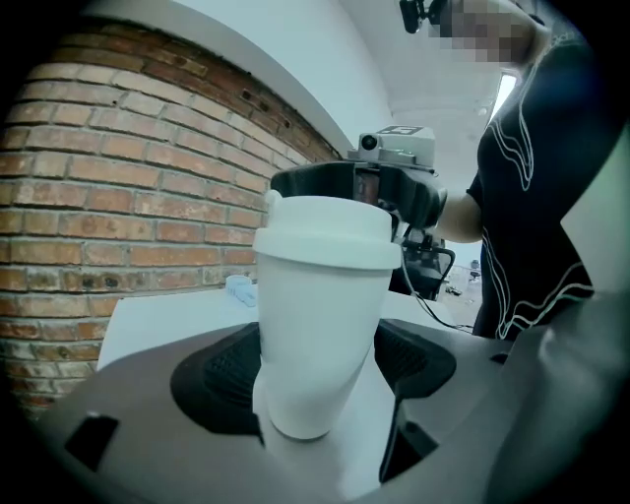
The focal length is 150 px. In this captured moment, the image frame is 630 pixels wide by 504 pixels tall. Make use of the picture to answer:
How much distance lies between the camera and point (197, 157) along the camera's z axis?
11.03 inches

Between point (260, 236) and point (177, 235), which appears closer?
point (260, 236)

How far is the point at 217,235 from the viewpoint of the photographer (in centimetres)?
36.3

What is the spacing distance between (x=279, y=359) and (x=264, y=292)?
0.121 ft

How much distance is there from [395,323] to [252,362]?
8.0cm

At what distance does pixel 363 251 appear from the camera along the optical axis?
0.05 metres

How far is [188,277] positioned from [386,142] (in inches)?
19.01

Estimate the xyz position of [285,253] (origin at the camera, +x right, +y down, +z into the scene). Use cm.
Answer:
(-1.1, 0.1, 5.3)

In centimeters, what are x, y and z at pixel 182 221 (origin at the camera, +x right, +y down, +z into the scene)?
(-32.3, -7.1, 28.6)

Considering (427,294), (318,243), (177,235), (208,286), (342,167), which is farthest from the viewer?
(427,294)

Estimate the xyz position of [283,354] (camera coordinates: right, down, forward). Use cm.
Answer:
(-1.6, 5.1, 6.3)

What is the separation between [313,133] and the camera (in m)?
0.59

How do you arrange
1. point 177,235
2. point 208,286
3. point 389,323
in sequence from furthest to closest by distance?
point 208,286 > point 177,235 > point 389,323

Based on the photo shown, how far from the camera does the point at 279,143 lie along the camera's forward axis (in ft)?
1.53

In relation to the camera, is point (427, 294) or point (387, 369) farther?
point (427, 294)

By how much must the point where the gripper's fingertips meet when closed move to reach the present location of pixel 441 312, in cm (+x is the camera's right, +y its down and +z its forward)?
(40.7, 15.0, 27.5)

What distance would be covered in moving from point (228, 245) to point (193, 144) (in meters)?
0.29

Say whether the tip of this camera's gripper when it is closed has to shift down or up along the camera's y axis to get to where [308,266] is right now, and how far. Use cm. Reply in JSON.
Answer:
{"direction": "up", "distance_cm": 4.8}

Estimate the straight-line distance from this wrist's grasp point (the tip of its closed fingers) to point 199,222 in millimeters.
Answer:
392

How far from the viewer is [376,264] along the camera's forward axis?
5.3cm

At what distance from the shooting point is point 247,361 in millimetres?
61

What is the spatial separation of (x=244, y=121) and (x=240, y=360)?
572mm

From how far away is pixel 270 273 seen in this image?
60 millimetres

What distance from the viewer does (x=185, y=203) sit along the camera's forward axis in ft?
0.93

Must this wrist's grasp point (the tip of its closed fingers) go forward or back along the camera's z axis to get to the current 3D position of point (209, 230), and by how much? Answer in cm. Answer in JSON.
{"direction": "forward", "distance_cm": 23.4}

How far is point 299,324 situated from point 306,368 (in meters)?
0.03

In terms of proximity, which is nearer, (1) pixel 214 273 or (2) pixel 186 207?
(2) pixel 186 207
